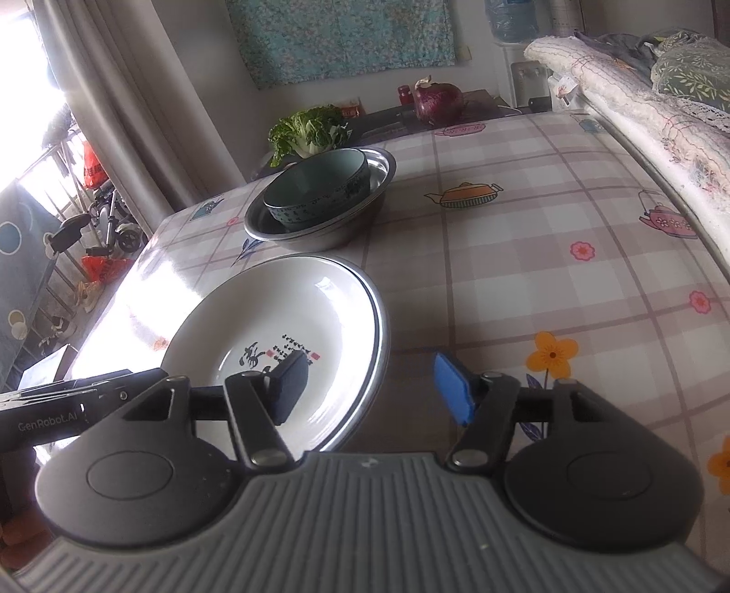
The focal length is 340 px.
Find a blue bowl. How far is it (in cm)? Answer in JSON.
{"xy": [346, 186], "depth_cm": 30.4}
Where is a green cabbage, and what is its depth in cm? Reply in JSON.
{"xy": [315, 130], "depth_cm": 60.8}
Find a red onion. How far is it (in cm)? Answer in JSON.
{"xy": [439, 101], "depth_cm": 54.1}
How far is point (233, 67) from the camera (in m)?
1.64
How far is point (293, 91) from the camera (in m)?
1.86
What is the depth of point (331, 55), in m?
1.68
